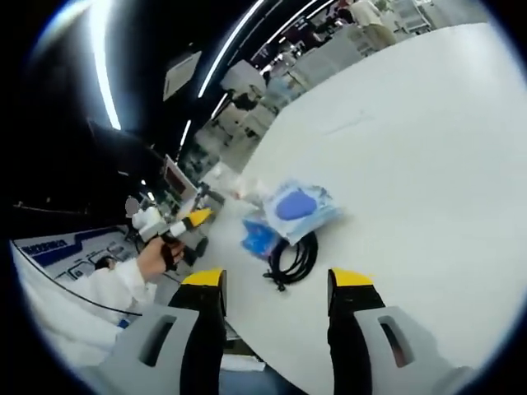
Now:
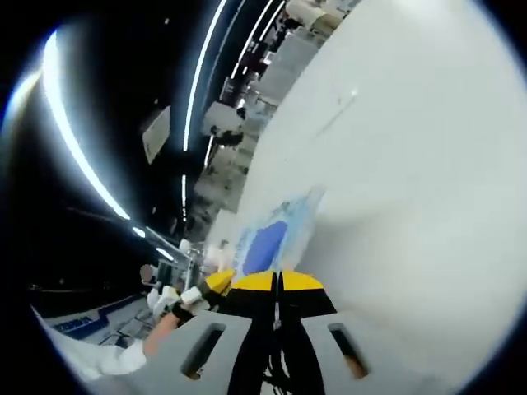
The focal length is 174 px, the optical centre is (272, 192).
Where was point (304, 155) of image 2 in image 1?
[324, 137]
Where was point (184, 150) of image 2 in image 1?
[199, 96]
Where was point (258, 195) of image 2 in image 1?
[275, 154]
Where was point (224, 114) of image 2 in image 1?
[248, 75]
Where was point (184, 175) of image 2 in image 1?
[189, 120]
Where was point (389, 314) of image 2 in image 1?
[356, 222]
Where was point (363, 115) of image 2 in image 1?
[370, 128]
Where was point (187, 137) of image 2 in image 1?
[205, 86]
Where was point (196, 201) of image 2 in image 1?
[193, 148]
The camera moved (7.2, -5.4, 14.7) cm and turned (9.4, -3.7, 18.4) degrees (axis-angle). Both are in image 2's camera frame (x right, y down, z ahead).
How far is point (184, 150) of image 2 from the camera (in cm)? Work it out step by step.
Same point in image 1: (199, 96)
Lens distortion: too large to triangulate
Estimated depth ≈ 452.3 cm
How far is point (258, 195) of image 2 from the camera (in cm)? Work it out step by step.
Same point in image 1: (275, 154)
Lens distortion: small
With the camera's turn undone = (275, 154) rotated by (-9.4, 3.7, -18.4) degrees = (278, 182)
Shift in x = 278 - 258 = 20 px
Pixels from centre = 278 - 272 = 6 px
Depth = (focal length × move right - pixels from centre × move ahead) / shift = (174 × 7.2 - 6 × 14.7) / 20 = (1252.8 - 88.2) / 20 = 1164.6 / 20 = 58.2 cm
